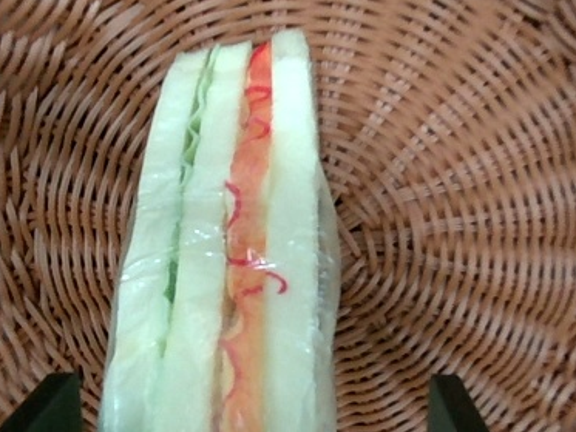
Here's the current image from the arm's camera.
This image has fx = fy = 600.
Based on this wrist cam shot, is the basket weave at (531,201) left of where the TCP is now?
No.
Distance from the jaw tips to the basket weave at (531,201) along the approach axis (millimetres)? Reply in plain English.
The basket weave at (531,201) lies ahead of the gripper tips, along the gripper axis, by 56 mm.
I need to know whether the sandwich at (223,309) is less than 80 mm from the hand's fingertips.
Yes.
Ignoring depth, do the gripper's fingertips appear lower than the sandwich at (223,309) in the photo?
Yes.
